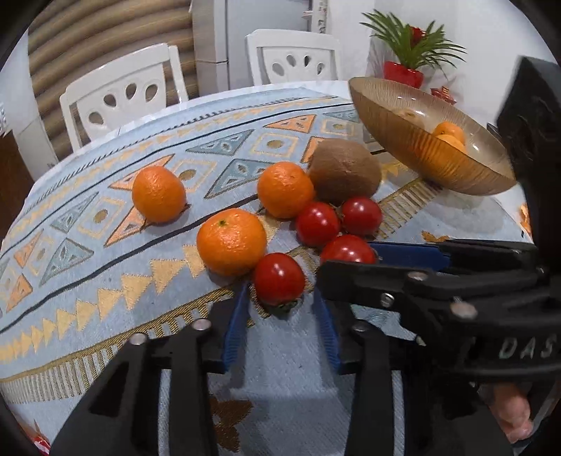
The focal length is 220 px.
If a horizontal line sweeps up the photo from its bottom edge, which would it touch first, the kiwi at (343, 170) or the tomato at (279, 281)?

the tomato

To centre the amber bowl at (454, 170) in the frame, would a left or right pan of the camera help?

right

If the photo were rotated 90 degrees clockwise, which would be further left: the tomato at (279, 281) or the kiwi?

the tomato

